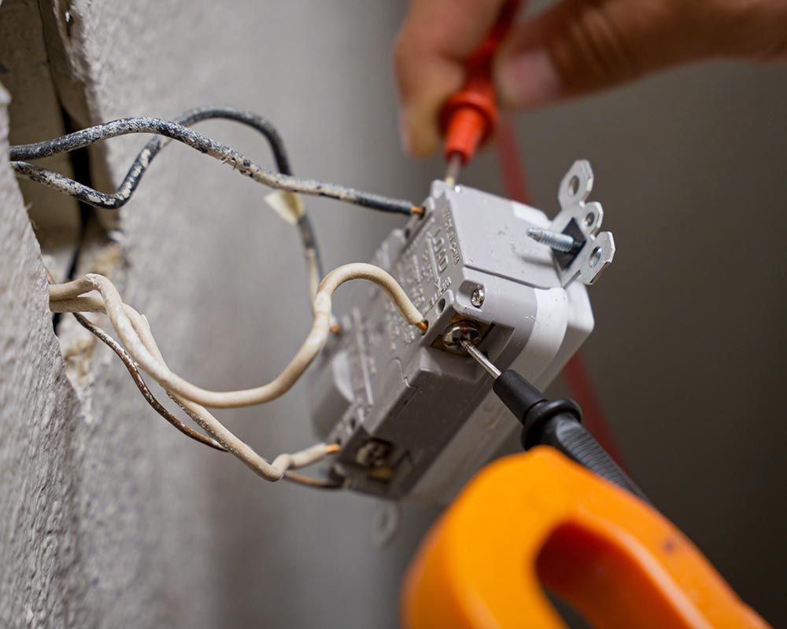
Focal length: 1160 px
So how far away from us is the mounting screw at (555,240) in this picture? Tell me briefly. Answer: The camera sees the mounting screw at (555,240) at a depth of 10 in.
the depth at the beige electrical wire at (232,399)? Tell me briefly. Answer: The distance from the camera to the beige electrical wire at (232,399) is 9 in.
